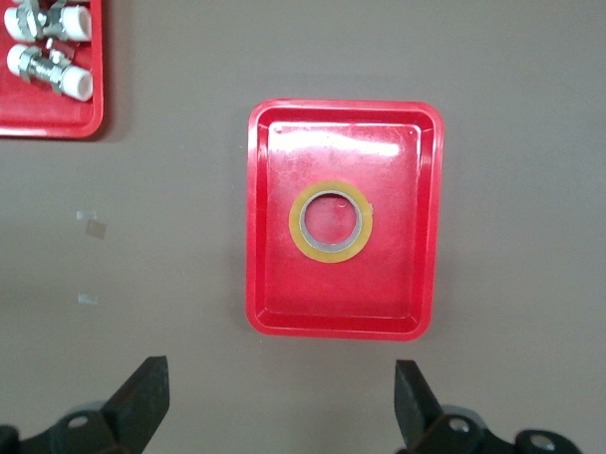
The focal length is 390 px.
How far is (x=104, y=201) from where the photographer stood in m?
0.58

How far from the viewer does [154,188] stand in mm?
575

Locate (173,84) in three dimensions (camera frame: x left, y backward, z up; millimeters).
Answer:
(185, -556, 206)

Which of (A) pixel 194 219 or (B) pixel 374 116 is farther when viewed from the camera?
(A) pixel 194 219

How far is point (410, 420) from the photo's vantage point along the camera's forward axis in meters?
0.12

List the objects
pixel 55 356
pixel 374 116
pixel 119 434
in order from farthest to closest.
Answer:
pixel 55 356
pixel 374 116
pixel 119 434

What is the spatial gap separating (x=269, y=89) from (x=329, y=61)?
9.2 centimetres

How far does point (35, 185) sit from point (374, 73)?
1.738 ft

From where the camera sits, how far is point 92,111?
1.836ft

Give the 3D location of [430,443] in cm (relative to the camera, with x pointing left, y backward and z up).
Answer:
(-3.3, -9.8, -5.6)

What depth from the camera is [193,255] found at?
58.3cm

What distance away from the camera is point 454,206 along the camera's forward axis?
1.797 feet

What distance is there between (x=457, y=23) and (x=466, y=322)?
0.42m

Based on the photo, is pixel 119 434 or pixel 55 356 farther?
pixel 55 356

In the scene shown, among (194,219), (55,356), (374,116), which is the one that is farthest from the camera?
(55,356)

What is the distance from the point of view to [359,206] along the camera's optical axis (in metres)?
0.54

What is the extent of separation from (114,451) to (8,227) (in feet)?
2.14

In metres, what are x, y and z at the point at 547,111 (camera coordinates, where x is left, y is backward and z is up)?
(-0.340, -0.525, 0.162)

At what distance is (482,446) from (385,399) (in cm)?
53.7

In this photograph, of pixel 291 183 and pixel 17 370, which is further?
pixel 17 370

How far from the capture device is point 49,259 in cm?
59.8

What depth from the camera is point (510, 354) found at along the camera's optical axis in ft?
1.85

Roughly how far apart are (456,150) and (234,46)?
347 millimetres
